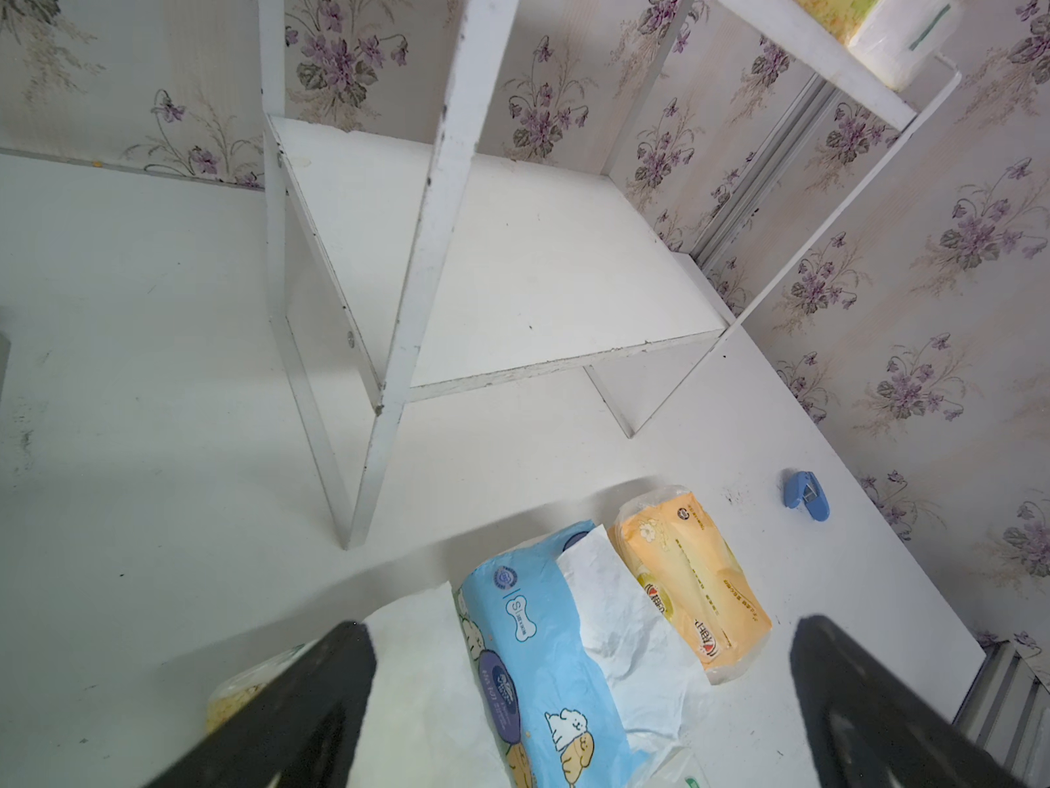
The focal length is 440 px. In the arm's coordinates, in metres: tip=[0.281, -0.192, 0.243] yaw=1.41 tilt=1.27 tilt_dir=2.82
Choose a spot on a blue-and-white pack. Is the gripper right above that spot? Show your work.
Blue-and-white pack: at (552, 710)
Spot straight below the gripper: (408, 754)
Error right in the image ≈ 0.070 m
Error up in the image ≈ 0.020 m
Image right, in the arm's axes = (cos(yaw), sin(yaw)) = (cos(1.41), sin(1.41)) = (0.160, 0.987)
Image up, in the arm's axes = (-sin(yaw), cos(yaw)) = (-0.987, 0.160)
Move = error right * image right + error up * image up = 0.070 * (0.160, 0.987) + 0.020 * (-0.987, 0.160) = (-0.009, 0.072) m
Target = tip + move = (0.281, -0.192) + (-0.009, 0.072) = (0.272, -0.120) m
Length of the move = sqrt((-0.009)^2 + 0.072^2) = 0.073 m
Lined up (within 0.02 m)? 0.073 >= 0.02, so no
